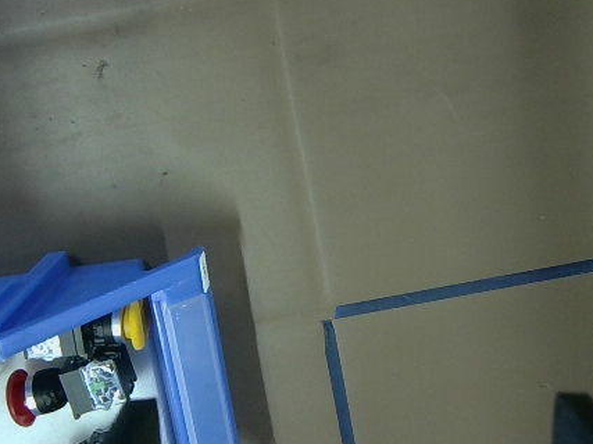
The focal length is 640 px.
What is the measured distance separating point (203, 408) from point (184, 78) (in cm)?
22.1

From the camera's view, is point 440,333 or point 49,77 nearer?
point 49,77

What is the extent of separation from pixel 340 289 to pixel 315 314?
0.03 meters

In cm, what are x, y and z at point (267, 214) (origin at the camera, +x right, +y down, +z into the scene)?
(-2.1, -0.6, 46.3)

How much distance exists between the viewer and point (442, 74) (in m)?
0.43

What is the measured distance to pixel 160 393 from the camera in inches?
18.61

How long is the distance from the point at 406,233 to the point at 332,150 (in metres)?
0.08

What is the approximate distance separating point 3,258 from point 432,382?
1.097 feet

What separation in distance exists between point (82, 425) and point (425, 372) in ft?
0.87

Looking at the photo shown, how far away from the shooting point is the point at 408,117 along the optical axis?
44.2 cm

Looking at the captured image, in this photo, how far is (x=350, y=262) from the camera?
1.561ft

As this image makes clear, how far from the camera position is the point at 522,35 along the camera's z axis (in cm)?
42.6

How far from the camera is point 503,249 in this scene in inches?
18.68

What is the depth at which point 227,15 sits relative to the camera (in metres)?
0.42

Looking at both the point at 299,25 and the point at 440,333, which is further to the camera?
the point at 440,333

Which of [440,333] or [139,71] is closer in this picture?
[139,71]

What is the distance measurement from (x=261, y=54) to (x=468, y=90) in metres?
0.14

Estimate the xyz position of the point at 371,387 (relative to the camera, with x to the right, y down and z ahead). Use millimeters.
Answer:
(58, 129, 509)

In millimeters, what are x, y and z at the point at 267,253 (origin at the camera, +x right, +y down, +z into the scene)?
(-21, 23, 472)

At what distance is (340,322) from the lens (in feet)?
1.61

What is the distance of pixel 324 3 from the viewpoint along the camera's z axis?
1.369ft
